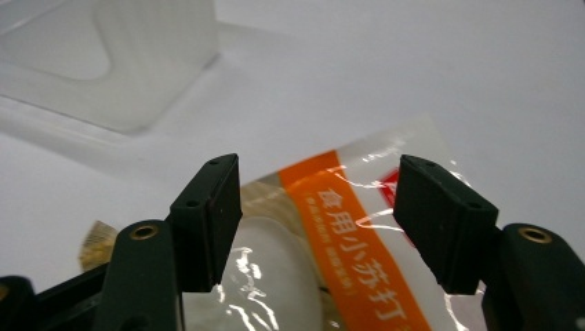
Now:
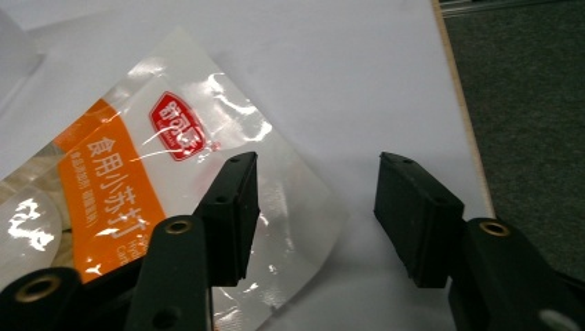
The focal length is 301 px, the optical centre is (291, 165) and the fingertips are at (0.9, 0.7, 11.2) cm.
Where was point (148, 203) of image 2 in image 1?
[401, 289]
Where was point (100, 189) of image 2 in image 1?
[341, 250]
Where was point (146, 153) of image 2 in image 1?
[378, 224]
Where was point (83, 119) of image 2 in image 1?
[308, 161]
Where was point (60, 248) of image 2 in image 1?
[324, 310]
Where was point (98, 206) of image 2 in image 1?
[349, 271]
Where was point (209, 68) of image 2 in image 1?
[445, 155]
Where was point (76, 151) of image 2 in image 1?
[309, 195]
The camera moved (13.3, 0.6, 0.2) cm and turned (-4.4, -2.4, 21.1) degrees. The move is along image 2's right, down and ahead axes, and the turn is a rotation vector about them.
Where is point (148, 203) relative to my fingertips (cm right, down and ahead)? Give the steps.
Same point in image 1: (401, 289)
Lens distortion: small
Corrected for the turn = (401, 289) rotated by (4.4, 2.4, -21.1) degrees = (446, 216)
Disparity in x = 446 - 148 = 298 px
Pixels from centre = 446 - 291 = 155 px
Depth = (focal length · move right - pixels from centre · move ahead) / disparity = (301 · 13.3 - 155 · 0.2) / 298 = (4003.3 - 31) / 298 = 3972.3 / 298 = 13.3 cm
Right of the camera = (x - centre x) · depth / focal length = (148 - 291) · 13.3 / 301 = -6.3 cm
Down from the camera = (y - centre y) · depth / focal length = (203 - 165) · 13.3 / 301 = 1.7 cm
Offset = (right, down, depth) - fingertips = (-6.3, 1.7, 13.3) - (0.9, 0.7, 11.2) = (-7.2, 1.0, 2.1) cm
Between the fingers? no
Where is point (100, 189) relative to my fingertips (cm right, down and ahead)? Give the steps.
Same point in image 1: (341, 250)
Lens distortion: small
Corrected for the turn = (341, 250) rotated by (4.4, 2.4, -21.1) degrees = (376, 201)
Disparity in x = 376 - 100 = 276 px
Pixels from centre = 376 - 291 = 85 px
Depth = (focal length · move right - pixels from centre · move ahead) / disparity = (301 · 13.3 - 85 · 0.2) / 276 = (4003.3 - 17) / 276 = 3986.3 / 276 = 14.4 cm
Right of the camera ≈ -9.3 cm
Down from the camera ≈ 1.2 cm
Offset = (right, down, depth) - fingertips = (-9.3, 1.2, 14.4) - (0.9, 0.7, 11.2) = (-10.2, 0.5, 3.2) cm
Between the fingers? no
